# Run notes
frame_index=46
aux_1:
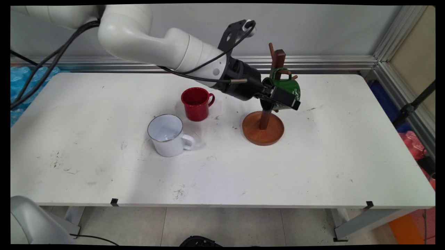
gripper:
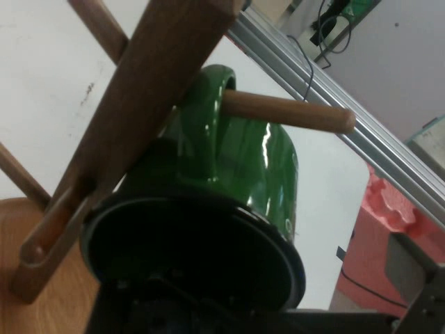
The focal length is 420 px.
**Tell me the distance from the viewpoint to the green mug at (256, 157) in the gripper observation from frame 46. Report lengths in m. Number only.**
0.169

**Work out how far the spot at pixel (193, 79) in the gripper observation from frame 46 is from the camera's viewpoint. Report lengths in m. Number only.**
0.148

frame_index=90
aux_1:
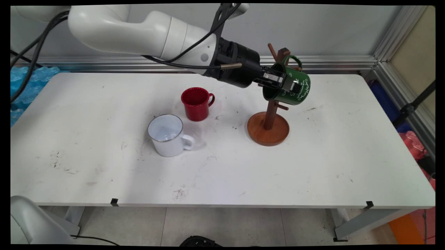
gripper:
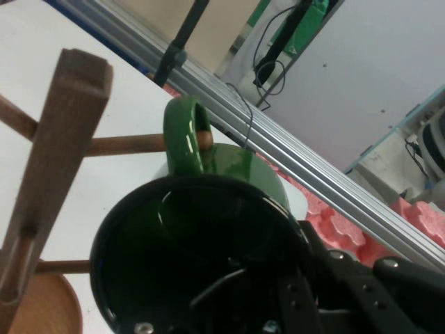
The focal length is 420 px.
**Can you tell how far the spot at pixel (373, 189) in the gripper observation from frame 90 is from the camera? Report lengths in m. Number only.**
2.008

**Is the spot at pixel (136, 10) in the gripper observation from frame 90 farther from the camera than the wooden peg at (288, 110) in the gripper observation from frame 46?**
Yes

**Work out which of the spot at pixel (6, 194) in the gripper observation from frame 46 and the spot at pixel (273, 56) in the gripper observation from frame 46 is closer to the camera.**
spot at pixel (6, 194) in the gripper observation from frame 46

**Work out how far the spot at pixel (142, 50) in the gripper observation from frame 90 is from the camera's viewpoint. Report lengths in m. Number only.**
0.898

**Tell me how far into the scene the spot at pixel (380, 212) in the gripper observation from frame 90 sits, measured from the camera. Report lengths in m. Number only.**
1.029

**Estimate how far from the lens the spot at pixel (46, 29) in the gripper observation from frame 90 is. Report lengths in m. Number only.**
0.702

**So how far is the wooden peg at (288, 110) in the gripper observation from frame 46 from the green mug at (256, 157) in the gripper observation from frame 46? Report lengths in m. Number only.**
0.027

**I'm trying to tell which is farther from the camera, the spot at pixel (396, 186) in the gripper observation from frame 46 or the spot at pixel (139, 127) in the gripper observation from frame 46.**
spot at pixel (396, 186) in the gripper observation from frame 46

